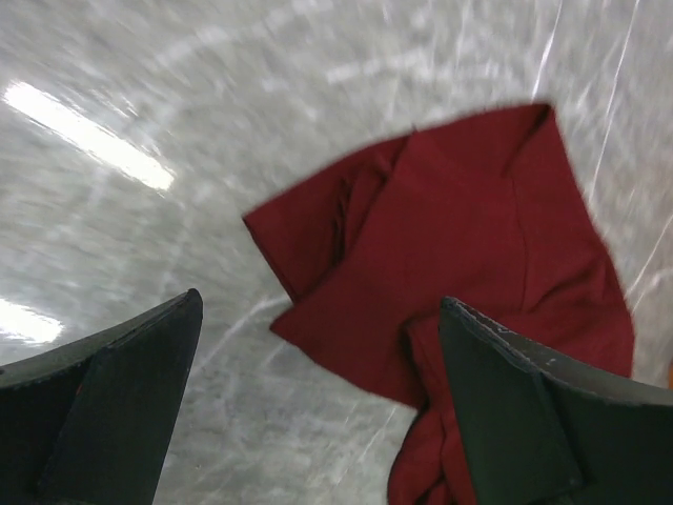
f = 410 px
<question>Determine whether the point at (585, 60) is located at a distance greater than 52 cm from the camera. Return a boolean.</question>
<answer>false</answer>
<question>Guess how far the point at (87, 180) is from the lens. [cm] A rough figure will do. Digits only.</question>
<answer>21</answer>
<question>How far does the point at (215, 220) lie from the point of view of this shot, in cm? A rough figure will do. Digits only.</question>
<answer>24</answer>
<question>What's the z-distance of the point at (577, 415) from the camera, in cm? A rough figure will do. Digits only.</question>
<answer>6</answer>
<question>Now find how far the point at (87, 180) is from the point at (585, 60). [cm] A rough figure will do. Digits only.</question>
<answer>42</answer>
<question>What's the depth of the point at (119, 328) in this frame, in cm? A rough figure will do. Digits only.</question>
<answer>11</answer>
